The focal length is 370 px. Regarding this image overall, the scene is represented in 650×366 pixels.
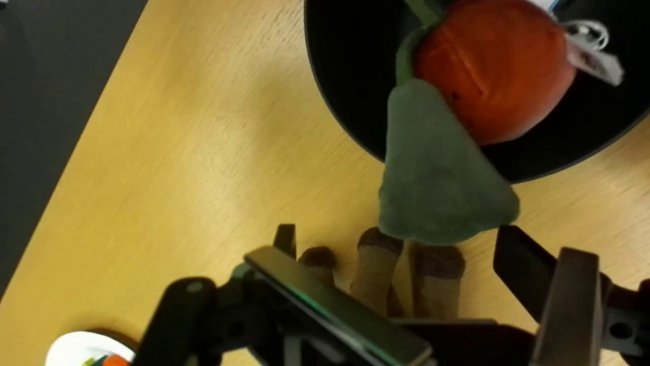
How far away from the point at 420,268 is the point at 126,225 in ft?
0.98

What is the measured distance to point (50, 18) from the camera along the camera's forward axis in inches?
14.78

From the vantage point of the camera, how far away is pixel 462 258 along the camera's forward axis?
258 millimetres

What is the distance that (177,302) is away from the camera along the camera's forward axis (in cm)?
9.7

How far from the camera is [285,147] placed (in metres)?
0.29

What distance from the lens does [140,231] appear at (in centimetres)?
37.9

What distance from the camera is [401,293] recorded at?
0.29 meters

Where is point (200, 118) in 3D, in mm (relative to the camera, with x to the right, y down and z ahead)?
(-107, -57, 317)

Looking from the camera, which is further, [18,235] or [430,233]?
[18,235]

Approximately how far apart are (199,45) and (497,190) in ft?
0.83

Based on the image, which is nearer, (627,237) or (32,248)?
(627,237)

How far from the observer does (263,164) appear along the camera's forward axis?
305 mm

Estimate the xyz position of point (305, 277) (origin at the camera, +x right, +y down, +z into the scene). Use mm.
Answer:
(-6, 26, 104)

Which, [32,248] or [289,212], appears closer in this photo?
[289,212]

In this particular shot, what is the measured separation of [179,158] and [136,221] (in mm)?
95

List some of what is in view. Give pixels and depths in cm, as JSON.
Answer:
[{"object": "white dish", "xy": [71, 347], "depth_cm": 45.0}]

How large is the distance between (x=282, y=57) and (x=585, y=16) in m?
0.19

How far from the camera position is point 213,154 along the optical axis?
1.055 ft
